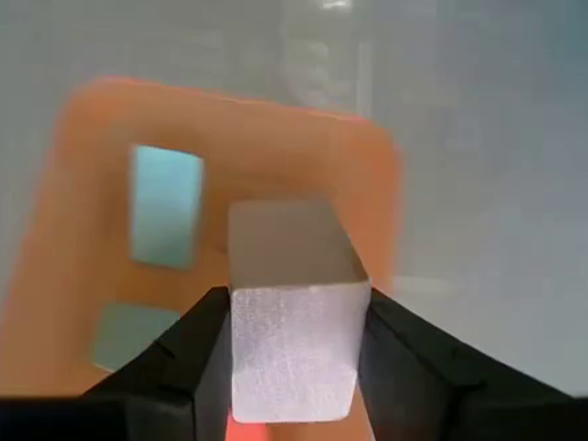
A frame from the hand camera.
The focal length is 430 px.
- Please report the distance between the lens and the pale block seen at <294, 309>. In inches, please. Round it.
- roughly 4 in
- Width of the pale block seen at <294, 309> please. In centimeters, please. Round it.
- roughly 3 cm
